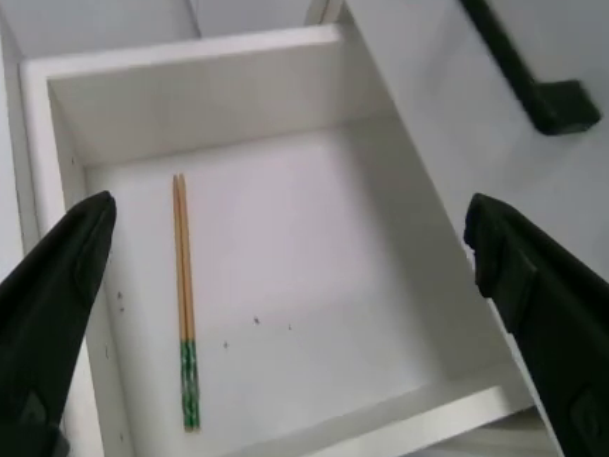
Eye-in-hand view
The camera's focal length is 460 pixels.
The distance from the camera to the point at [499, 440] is 12.5 inches.
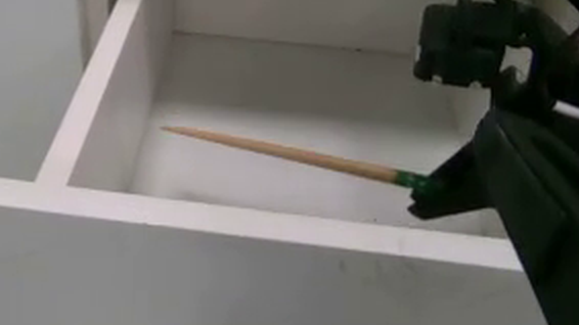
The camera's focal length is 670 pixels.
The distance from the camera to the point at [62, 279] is 12.0 inches.
